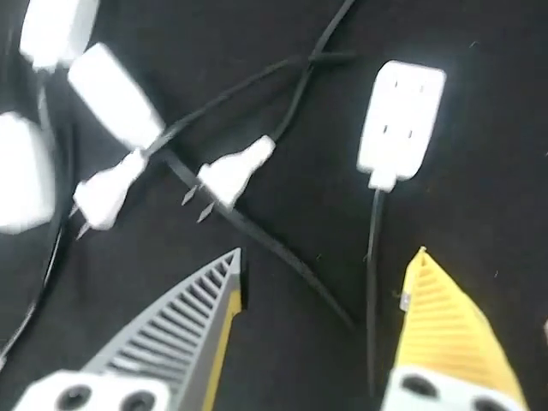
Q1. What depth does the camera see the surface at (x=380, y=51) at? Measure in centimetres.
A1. Its depth is about 22.0cm.

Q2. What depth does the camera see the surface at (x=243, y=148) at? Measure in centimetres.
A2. Its depth is about 21.6cm.

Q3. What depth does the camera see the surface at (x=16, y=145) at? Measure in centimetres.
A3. Its depth is about 20.8cm.

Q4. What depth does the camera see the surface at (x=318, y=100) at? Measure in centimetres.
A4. Its depth is about 21.8cm.

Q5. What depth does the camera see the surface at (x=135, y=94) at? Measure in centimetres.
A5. Its depth is about 21.0cm.

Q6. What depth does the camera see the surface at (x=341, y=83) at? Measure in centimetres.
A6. Its depth is about 21.9cm.

